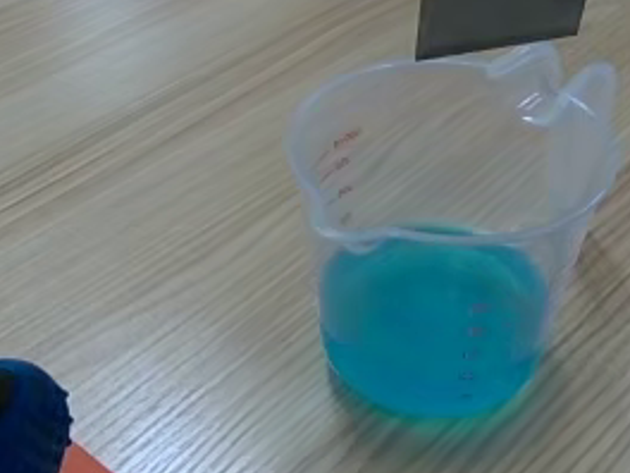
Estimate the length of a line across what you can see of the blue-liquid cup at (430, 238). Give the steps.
Real size ≈ 7.9 cm
Endpoints: (315, 254), (587, 218)
Apparent size = sqrt((587 - 315)^2 + (254 - 218)^2) = 274 px
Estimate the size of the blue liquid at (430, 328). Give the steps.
Real size ≈ 6.9 cm
Endpoints: (323, 324), (540, 334)
Apparent size = sqrt((540 - 323)^2 + (334 - 324)^2) = 217 px
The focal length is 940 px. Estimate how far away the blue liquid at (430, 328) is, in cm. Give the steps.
Distance = focal length * real size / apparent size = 940 * 6.9 / 217 = 29.9 cm
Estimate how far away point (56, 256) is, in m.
0.369
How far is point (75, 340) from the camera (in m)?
0.338
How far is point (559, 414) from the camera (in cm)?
31.4
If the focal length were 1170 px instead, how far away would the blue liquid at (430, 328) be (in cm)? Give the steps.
Distance = focal length * real size / apparent size = 1170 * 6.9 / 217 = 37.2 cm
